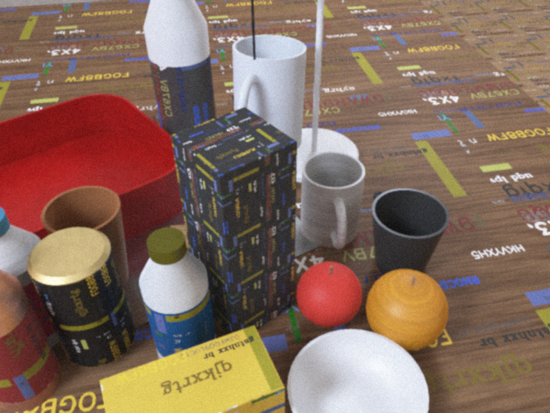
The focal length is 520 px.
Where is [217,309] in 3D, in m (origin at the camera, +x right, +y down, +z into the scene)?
(-0.056, 0.100, 0.508)

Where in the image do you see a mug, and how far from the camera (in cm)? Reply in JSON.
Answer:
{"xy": [331, 198], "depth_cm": 55.8}

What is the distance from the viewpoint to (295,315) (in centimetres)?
53.4

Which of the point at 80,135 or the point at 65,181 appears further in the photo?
the point at 80,135

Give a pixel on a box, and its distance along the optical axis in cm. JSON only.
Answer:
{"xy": [241, 214], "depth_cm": 41.1}

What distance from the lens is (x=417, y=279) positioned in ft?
1.561

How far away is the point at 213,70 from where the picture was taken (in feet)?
3.170

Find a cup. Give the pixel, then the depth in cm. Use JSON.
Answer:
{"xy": [410, 221], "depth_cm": 58.5}

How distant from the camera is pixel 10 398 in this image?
1.457 feet

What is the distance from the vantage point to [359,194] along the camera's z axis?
0.572 m

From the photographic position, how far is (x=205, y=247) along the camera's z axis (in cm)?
46.1

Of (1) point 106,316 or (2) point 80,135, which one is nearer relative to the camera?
(1) point 106,316

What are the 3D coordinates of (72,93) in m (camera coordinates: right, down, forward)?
(-0.346, -0.194, 0.902)

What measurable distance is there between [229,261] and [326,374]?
0.142 metres

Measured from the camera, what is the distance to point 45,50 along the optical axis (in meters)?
1.036

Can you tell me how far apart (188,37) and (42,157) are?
293 mm

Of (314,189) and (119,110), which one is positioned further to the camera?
(119,110)

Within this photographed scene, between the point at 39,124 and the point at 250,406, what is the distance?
53.1 centimetres

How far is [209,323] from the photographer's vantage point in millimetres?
472

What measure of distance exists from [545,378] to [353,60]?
688mm
